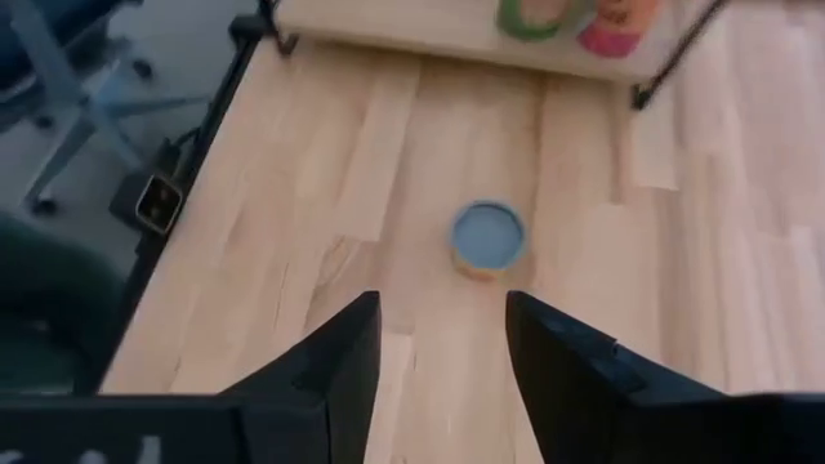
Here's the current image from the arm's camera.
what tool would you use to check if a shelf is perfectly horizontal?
a spirit level
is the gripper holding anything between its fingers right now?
no, it's empty
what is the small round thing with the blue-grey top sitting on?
the wooden tabletop
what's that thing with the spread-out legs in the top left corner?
it's the wheeled base of an office chair.
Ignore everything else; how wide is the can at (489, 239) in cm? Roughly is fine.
7 cm.
